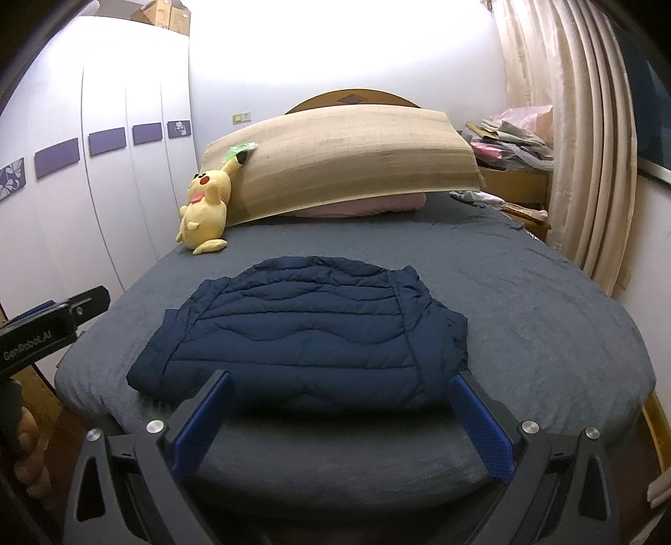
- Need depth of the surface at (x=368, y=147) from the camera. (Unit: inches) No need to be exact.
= 31
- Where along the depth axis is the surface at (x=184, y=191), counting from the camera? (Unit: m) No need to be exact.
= 1.78
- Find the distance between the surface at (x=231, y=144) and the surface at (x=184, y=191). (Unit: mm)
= 1189
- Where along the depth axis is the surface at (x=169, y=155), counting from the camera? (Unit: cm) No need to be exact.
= 150
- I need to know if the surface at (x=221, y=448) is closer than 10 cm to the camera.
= no
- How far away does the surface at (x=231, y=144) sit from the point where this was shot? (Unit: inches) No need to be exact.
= 37
